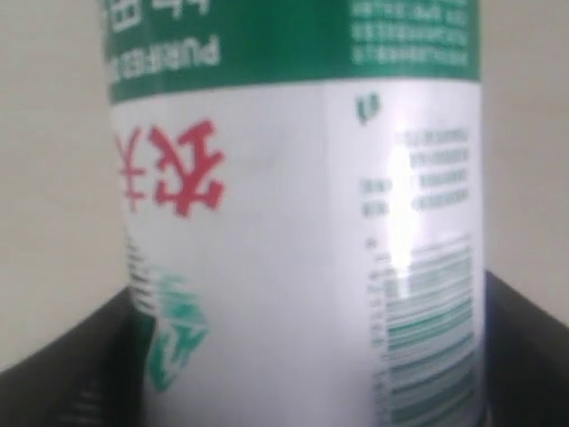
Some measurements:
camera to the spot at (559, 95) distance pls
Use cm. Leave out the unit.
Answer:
31.1
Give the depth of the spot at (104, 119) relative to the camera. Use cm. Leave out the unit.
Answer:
35.7
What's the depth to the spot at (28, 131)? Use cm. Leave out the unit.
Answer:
37.1
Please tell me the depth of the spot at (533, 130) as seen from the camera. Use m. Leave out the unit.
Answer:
0.314
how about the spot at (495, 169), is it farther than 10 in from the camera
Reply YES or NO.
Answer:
YES
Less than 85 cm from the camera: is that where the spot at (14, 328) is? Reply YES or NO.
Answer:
YES
